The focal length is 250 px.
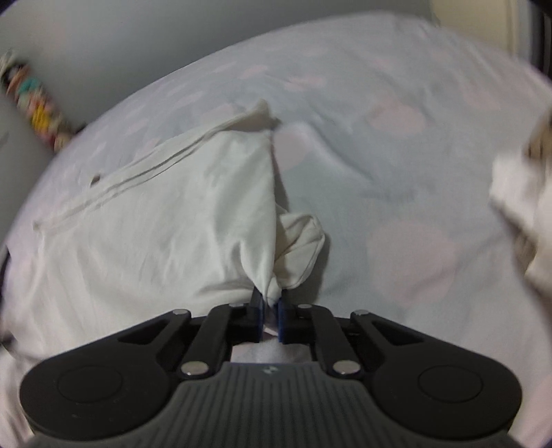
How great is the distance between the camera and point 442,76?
0.855ft

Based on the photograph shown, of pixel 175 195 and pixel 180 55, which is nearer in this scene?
pixel 175 195

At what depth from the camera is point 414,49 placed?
1.079ft

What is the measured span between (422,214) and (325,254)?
8.5cm

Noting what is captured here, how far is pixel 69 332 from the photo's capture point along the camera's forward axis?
206 mm

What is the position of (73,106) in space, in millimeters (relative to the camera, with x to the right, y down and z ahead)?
(-1521, -966, 1331)

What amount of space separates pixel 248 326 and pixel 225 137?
0.245m

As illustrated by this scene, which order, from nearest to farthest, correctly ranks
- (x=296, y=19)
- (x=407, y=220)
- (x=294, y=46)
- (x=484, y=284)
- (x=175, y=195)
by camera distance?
(x=484, y=284)
(x=407, y=220)
(x=175, y=195)
(x=294, y=46)
(x=296, y=19)

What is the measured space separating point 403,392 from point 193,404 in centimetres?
4.7

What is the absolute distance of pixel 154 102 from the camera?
1.869ft

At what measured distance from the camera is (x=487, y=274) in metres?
0.132

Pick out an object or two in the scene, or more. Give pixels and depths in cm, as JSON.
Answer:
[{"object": "loose sleeve", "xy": [300, 242], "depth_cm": 16.6}]

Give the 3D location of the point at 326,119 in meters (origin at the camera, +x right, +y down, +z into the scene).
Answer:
(0.064, -0.130, 0.270)

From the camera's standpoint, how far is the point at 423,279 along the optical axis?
151mm

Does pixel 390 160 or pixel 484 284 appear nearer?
pixel 484 284

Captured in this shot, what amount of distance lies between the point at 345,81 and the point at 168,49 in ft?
4.805

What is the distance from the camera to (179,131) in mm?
372

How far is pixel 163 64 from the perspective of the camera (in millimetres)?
1252
